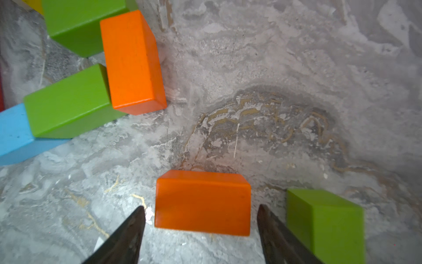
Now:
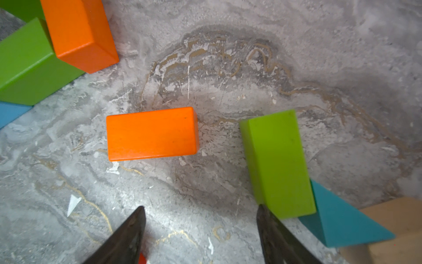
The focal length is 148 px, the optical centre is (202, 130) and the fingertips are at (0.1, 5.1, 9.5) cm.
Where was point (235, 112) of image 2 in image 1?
[282, 180]
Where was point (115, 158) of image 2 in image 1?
[161, 226]
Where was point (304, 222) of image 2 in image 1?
out of view
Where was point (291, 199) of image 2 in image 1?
out of view
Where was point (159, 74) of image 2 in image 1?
[206, 127]
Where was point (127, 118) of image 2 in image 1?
[180, 185]
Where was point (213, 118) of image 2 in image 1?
[258, 183]
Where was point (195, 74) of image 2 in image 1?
[244, 133]
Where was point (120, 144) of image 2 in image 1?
[169, 213]
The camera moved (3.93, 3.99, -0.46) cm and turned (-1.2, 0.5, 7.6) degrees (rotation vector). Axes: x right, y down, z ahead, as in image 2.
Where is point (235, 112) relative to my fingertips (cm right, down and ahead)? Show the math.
Same point in image 1: (282, 180)
Lens distortion: small
Without the rotation = (282, 180) rotated by (1.2, -0.5, -7.6) degrees = (285, 166)
Disparity in y = 166 - 112 = 54 px
Pixels from centre = 166 - 130 = 36 px
Depth = (focal length × move down - pixels from centre × move ahead) / disparity = (148 × 3.99 - 36 × (-0.46)) / 54 = (590.52 - (-16.56)) / 54 = 607.08 / 54 = 11.2 cm
Right of the camera = (x - centre x) × depth / focal length = (235 - 202) × 11.2 / 148 = 2.5 cm
Down from the camera = (y - centre y) × depth / focal length = (112 - 130) × 11.2 / 148 = -1.4 cm
Offset = (right, down, depth) - fingertips = (2.5, -1.4, 11.2) - (0.1, 5.1, 9.5) = (2.4, -6.5, 1.7) cm
If I closed now, would that point be between the fingertips? no
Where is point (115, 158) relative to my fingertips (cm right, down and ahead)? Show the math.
Same point in image 1: (161, 226)
Lens distortion: small
Without the rotation = (161, 226) rotated by (1.2, -0.5, -7.6) degrees = (173, 226)
Disparity in y = 226 - 158 = 68 px
Pixels from centre = 226 - 130 = 96 px
Depth = (focal length × move down - pixels from centre × move ahead) / disparity = (148 × 3.99 - 96 × (-0.46)) / 68 = (590.52 - (-44.16)) / 68 = 634.68 / 68 = 9.3 cm
Right of the camera = (x - centre x) × depth / focal length = (115 - 202) × 9.3 / 148 = -5.5 cm
Down from the camera = (y - centre y) × depth / focal length = (158 - 130) × 9.3 / 148 = 1.8 cm
Offset = (right, down, depth) - fingertips = (-5.5, 1.8, 9.3) - (0.1, 5.1, 9.5) = (-5.6, -3.3, -0.2) cm
If I closed now, would that point be between the fingertips? no
